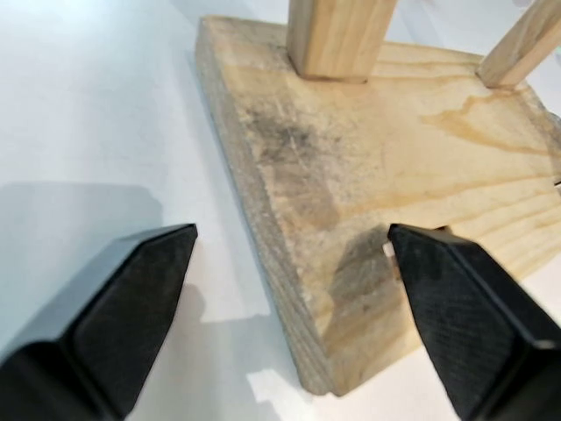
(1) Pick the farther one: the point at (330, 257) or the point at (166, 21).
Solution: point at (166, 21)
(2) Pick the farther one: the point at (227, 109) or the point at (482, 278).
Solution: point at (227, 109)
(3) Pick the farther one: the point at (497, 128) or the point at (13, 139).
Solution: point at (497, 128)
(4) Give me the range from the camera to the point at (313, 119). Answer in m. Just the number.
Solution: 0.108
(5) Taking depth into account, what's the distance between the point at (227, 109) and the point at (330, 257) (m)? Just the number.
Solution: 0.068
